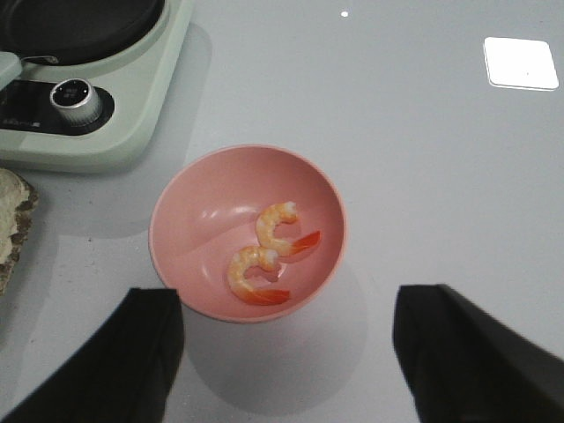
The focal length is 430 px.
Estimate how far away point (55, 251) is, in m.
0.352
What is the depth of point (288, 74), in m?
0.448
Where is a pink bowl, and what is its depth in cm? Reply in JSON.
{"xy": [206, 211], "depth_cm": 33.9}
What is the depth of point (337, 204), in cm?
30.9
